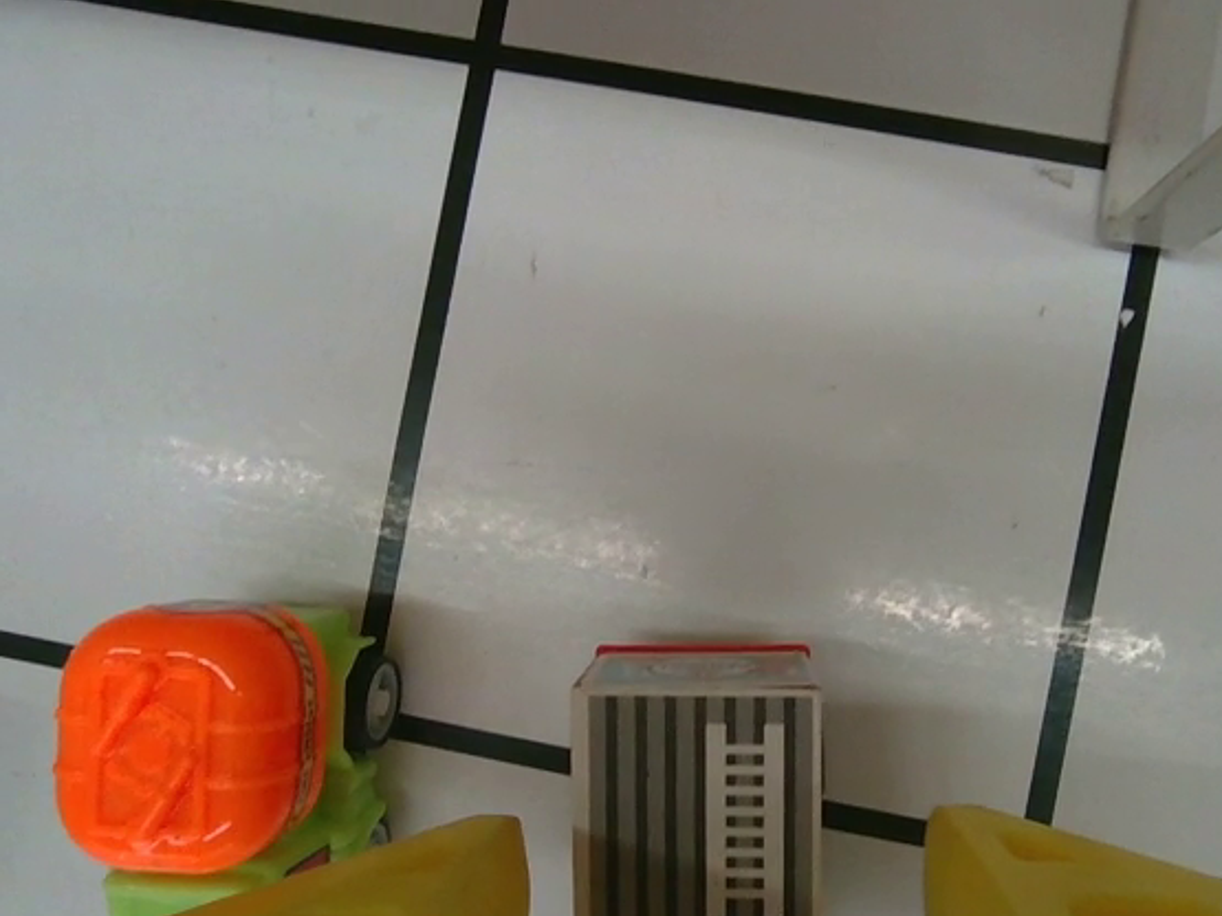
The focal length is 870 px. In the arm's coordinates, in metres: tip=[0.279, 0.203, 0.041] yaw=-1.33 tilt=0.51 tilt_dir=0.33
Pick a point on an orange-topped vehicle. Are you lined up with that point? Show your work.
Orange-topped vehicle: pixel (223, 725)
Spot straight below the gripper: (723, 856)
Error right in the image: about -0.053 m
Error up in the image: about 0.015 m
Image right, in the arm's axes = (cos(yaw), sin(yaw)) = (cos(-1.33), sin(-1.33)) = (0.238, -0.971)
Image up, in the arm's axes = (-sin(yaw), cos(yaw)) = (0.971, 0.238)
Move = error right * image right + error up * image up = -0.053 * (0.238, -0.971) + 0.015 * (0.971, 0.238) = (0.002, 0.055) m
Target = tip + move = (0.279, 0.203) + (0.002, 0.055) = (0.281, 0.258) m
Distance to move = sqrt(0.002^2 + 0.055^2) = 0.055 m
Lined up (within 0.02 m)? 0.055 >= 0.02, so no
